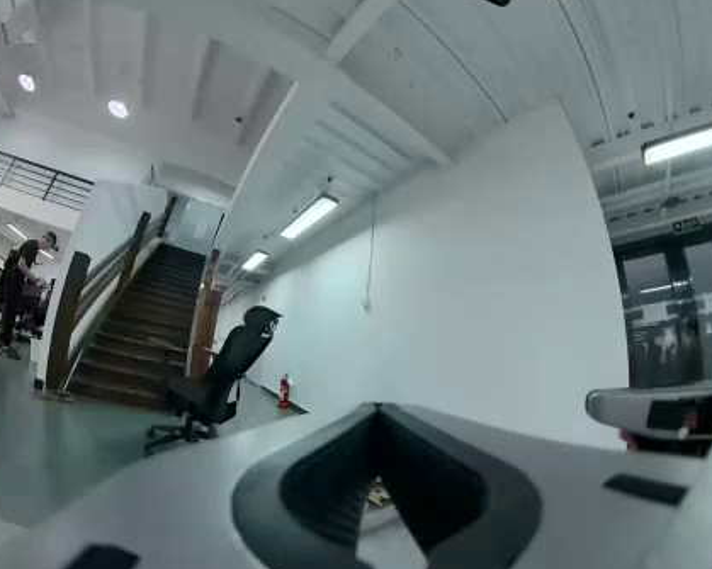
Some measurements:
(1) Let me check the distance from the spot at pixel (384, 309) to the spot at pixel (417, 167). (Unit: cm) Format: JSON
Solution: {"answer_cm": 139.3}
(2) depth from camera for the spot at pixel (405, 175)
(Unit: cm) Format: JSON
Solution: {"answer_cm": 239.9}
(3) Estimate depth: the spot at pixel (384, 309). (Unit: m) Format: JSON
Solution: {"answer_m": 2.190}
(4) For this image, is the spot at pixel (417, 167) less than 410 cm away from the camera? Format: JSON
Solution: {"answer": true}
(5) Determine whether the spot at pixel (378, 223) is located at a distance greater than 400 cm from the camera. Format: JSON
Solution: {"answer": false}
